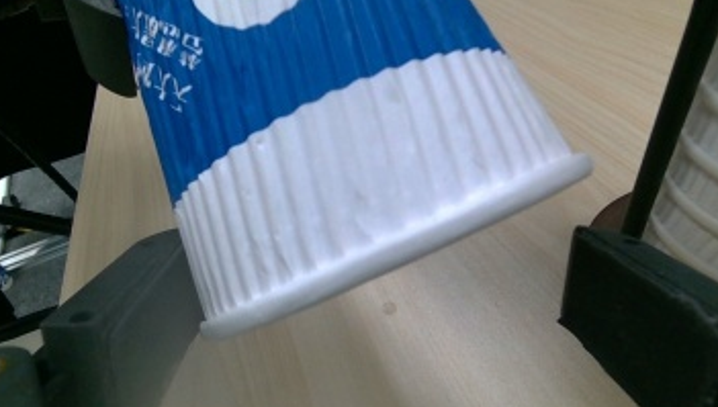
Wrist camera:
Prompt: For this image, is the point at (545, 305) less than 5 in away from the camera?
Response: no

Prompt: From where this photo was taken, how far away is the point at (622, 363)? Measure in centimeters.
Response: 8.3 cm

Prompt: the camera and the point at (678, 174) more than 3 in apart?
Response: yes

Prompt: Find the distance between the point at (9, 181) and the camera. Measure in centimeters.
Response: 144.9 cm

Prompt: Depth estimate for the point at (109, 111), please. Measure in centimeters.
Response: 37.1 cm

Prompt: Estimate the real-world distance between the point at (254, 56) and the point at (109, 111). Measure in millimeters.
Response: 367 mm

